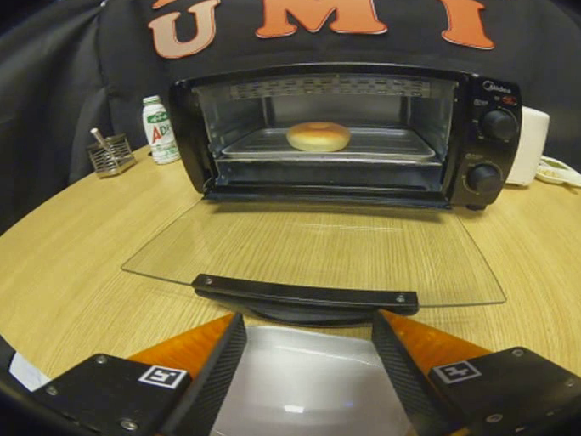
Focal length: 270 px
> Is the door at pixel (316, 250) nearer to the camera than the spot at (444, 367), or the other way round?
the spot at (444, 367)
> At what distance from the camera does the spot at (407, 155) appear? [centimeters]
roughly 27 cm
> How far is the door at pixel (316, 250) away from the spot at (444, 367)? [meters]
roughly 0.18 m
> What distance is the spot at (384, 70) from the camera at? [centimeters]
roughly 21 cm
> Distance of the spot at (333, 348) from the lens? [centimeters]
roughly 15 cm
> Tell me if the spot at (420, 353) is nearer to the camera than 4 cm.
no
